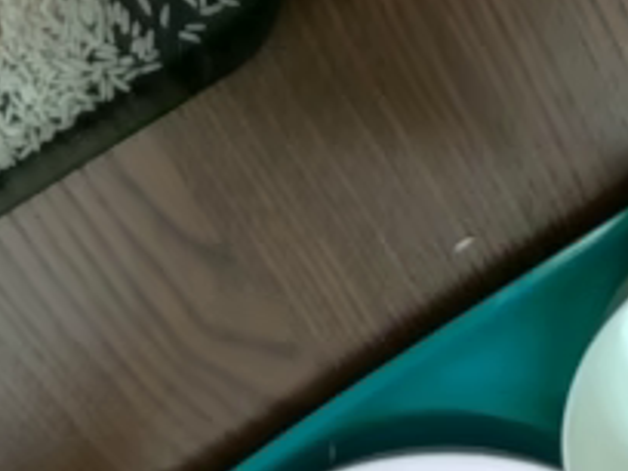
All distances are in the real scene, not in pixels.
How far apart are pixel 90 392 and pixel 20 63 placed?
4.19 inches

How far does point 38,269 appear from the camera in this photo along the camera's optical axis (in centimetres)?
31.8

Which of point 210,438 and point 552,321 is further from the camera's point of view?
point 210,438

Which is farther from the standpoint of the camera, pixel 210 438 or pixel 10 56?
pixel 210 438

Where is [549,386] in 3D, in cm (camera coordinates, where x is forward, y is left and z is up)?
(30.8, -7.4, -4.8)

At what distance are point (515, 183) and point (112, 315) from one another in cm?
13.2

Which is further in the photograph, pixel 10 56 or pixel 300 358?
pixel 300 358

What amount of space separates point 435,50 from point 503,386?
10.6cm

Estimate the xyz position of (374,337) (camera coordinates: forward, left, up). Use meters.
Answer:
(0.313, -0.019, -0.032)

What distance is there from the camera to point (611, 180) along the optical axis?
0.290m

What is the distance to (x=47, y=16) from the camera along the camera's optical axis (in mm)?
287

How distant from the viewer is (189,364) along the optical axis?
322mm

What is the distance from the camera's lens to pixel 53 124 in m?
0.300

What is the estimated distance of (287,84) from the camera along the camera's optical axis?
29.2 centimetres

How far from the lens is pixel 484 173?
293mm

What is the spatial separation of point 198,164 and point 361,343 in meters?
0.074

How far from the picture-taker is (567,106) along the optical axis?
28.5 cm

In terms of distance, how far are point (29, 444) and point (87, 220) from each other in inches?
3.28

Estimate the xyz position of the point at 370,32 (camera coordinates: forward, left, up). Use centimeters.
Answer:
(28.5, -1.7, 5.6)

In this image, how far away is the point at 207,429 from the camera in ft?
1.079

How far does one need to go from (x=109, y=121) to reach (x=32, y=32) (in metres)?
0.031
